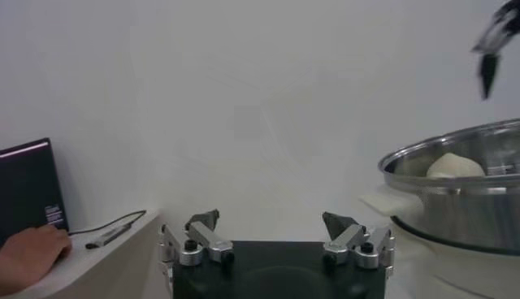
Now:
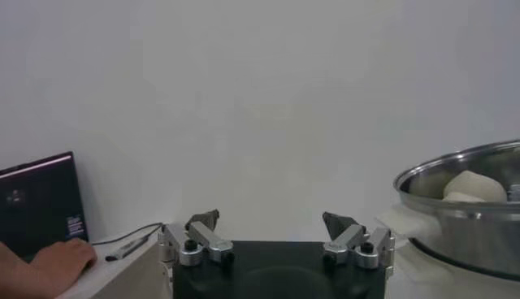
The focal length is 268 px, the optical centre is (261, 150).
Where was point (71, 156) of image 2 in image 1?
[48, 143]
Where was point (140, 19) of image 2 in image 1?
out of view
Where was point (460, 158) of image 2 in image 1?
[443, 141]
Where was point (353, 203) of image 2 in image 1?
[339, 188]
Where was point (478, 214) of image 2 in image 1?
[458, 190]
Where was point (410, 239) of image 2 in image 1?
[392, 217]
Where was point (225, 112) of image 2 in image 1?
[210, 97]
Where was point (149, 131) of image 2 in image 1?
[131, 116]
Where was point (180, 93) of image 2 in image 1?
[163, 77]
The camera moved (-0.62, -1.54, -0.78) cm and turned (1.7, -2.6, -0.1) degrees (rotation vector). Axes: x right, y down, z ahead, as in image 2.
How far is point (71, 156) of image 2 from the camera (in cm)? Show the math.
Match in image 1: (48, 143)
Lens distortion: small
Without the rotation = (48, 143) rotated by (-1.7, 2.6, 0.1) degrees = (67, 151)
Shift in y = 151 - 156 = -5 px, too small to triangulate
Depth by eye ~ 73.6 cm
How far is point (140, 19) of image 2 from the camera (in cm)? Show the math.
Match in image 1: out of view, so can't triangulate
Depth by eye ~ 69.9 cm
